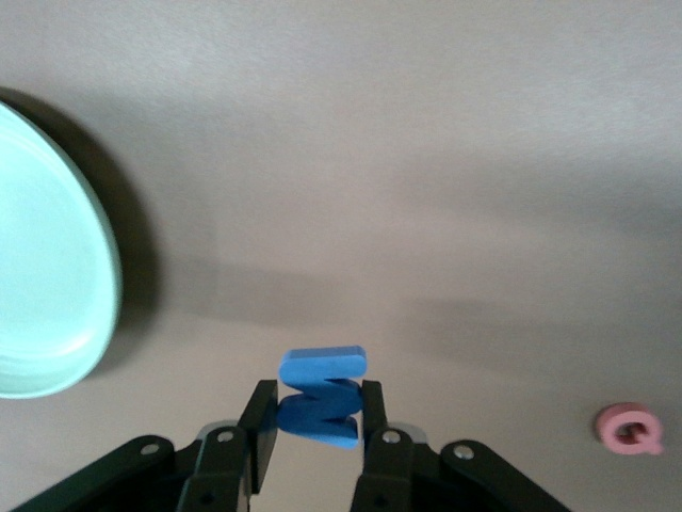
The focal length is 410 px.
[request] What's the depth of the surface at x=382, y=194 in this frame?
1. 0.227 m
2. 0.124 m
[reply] 1
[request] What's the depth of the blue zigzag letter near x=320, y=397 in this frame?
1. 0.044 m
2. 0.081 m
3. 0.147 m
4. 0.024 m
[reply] 3
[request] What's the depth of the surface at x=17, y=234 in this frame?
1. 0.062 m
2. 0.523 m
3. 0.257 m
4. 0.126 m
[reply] 3
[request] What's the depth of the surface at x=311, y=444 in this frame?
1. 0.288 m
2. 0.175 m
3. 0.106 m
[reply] 1
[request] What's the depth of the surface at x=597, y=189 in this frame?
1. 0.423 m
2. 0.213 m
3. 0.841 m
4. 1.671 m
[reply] 2
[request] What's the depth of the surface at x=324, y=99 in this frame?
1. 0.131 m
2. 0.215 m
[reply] 2
